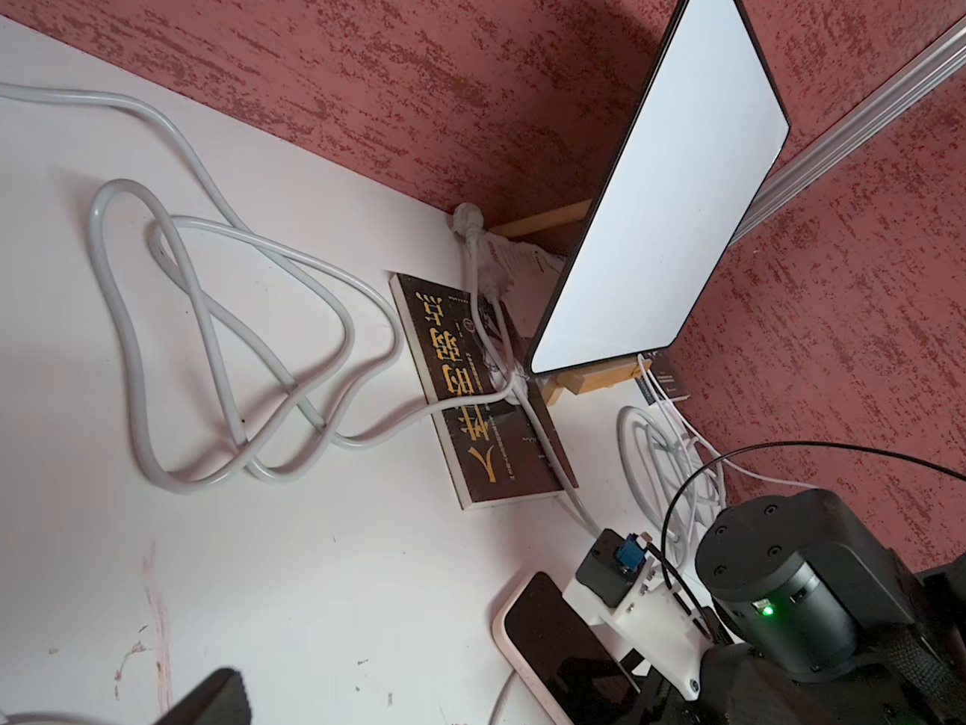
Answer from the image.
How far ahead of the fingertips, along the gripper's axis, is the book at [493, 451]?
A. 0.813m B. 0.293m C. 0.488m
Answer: B.
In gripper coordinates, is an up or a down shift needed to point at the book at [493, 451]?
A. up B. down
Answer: B.
